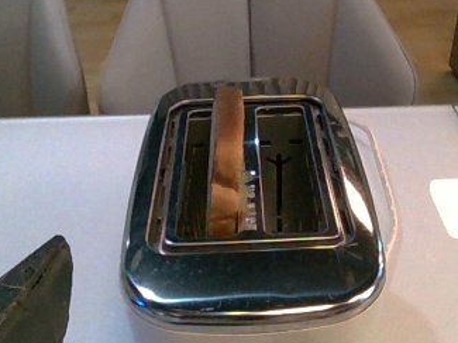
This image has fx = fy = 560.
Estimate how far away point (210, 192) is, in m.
0.350
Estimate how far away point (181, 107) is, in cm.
44.6
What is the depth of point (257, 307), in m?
0.282
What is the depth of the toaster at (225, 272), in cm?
30.0
